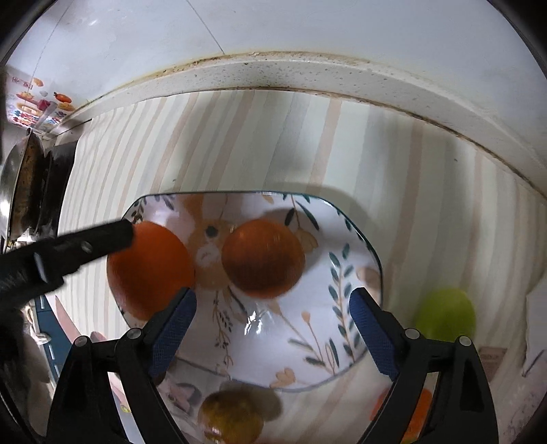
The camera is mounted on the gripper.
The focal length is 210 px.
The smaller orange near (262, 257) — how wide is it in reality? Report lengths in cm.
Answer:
roughly 5.1 centimeters
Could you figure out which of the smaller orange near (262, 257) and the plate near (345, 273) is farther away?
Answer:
the plate
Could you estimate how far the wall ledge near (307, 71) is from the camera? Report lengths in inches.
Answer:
roughly 6.1 inches
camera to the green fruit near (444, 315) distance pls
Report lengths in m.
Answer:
roughly 0.133 meters
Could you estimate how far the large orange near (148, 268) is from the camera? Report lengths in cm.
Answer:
roughly 12.7 centimeters
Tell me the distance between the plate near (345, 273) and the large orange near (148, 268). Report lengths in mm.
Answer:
roughly 142 millimeters
